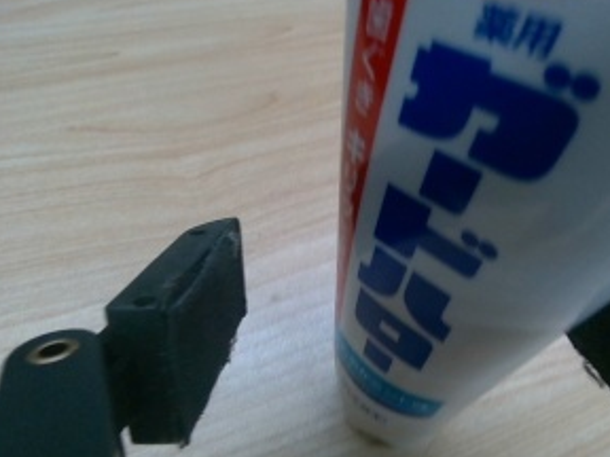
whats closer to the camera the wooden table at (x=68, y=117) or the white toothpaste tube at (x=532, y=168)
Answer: The white toothpaste tube.
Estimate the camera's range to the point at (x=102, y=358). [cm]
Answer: Roughly 6.6cm.
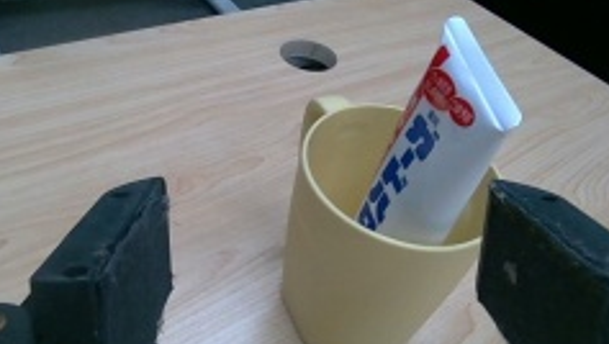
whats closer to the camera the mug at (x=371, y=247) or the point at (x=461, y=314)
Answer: The mug at (x=371, y=247).
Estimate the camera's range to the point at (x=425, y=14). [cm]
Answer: Roughly 58.1cm.
